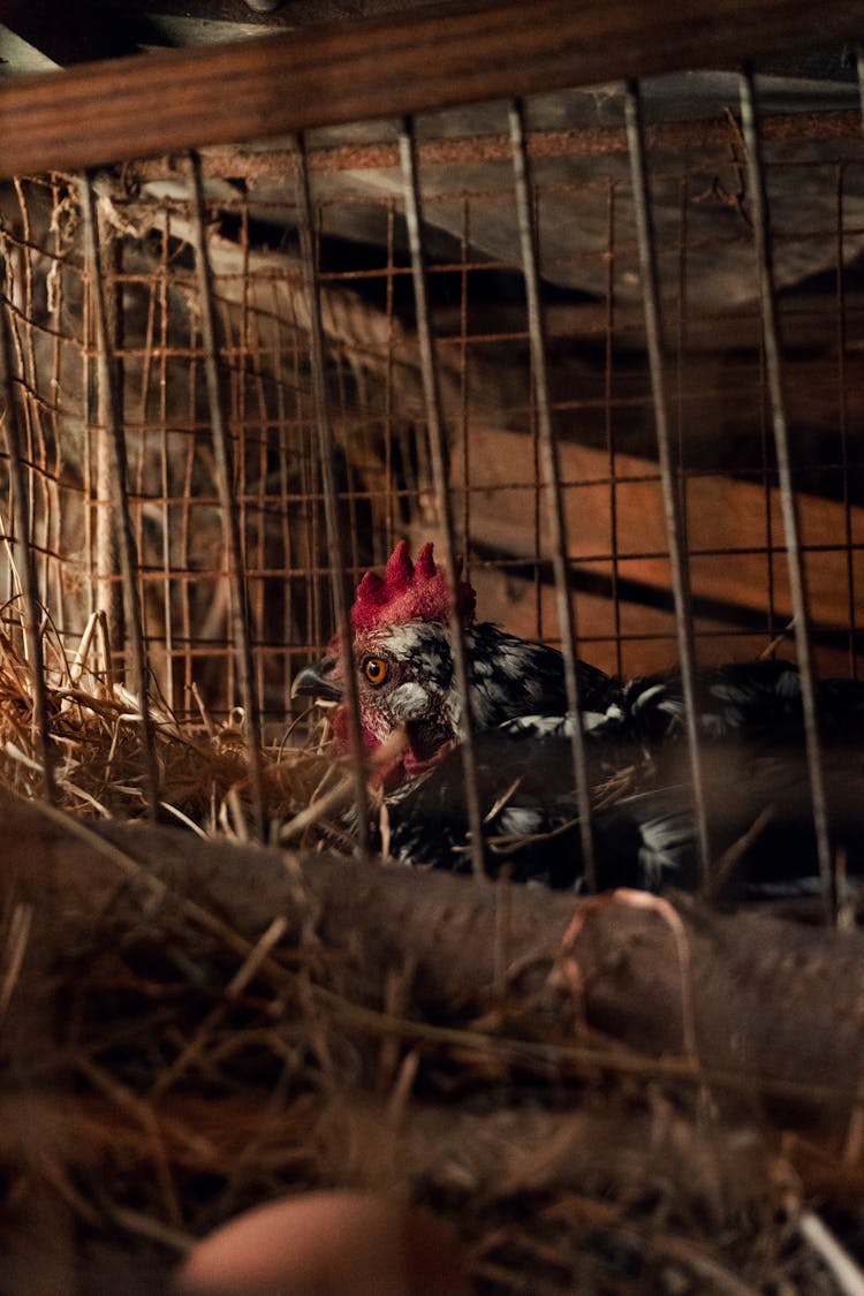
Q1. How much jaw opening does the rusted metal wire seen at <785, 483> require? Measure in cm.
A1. Something like 0.6 cm.

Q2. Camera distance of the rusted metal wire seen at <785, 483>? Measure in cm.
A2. Roughly 80.7 cm.

